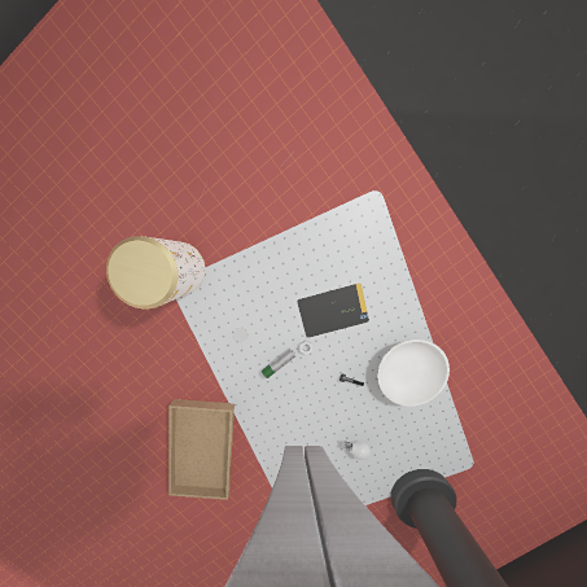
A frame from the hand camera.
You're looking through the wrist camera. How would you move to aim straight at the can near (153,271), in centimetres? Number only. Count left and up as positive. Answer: 12.1, 5.4
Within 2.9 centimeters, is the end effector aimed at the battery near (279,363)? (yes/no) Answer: No.
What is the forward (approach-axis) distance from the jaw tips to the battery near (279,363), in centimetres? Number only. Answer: 28.8
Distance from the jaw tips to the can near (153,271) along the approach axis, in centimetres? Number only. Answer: 18.1
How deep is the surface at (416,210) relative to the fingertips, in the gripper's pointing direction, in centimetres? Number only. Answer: 30.6
